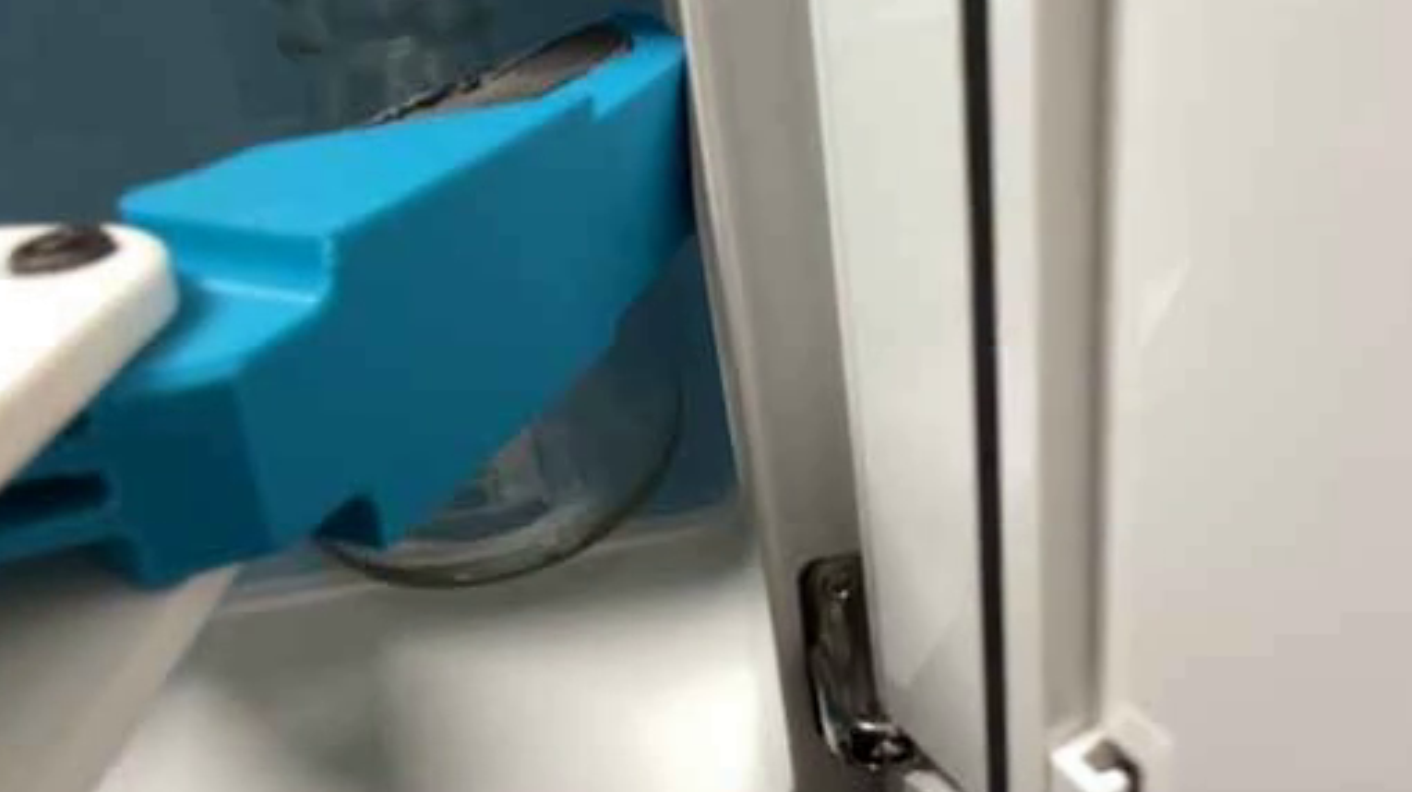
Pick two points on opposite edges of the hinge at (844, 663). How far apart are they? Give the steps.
Actual size ≈ 2.9 cm
Edges: (814, 562), (877, 771)
Apparent size = √((877 − 814)² + (771 − 562)²) = 218 px
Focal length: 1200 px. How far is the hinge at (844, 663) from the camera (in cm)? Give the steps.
Depth = focal length × actual size ÷ apparent size = 1200 × 2.9 ÷ 218 = 16.0 cm
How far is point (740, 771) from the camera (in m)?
0.202
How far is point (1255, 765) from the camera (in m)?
0.113
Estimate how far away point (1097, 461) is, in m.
0.118
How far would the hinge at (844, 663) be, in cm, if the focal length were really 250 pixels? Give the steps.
Depth = focal length × actual size ÷ apparent size = 250 × 2.9 ÷ 218 = 3.3 cm
